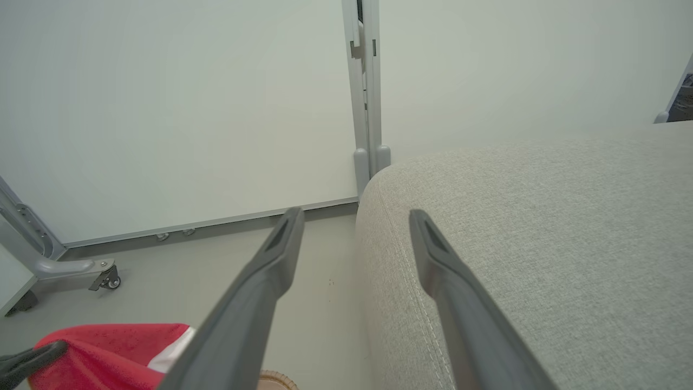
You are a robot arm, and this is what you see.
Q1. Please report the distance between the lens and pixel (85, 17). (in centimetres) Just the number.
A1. 50.9

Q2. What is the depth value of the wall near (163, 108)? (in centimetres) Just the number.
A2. 62.4

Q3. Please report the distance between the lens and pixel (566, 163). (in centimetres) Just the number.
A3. 32.5

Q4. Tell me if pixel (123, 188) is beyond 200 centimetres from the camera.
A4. No.

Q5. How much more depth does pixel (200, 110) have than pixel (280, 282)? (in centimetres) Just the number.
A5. 55.6

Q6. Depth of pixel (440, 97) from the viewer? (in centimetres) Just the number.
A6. 69.3

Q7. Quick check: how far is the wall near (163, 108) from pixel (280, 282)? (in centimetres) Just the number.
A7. 72.2

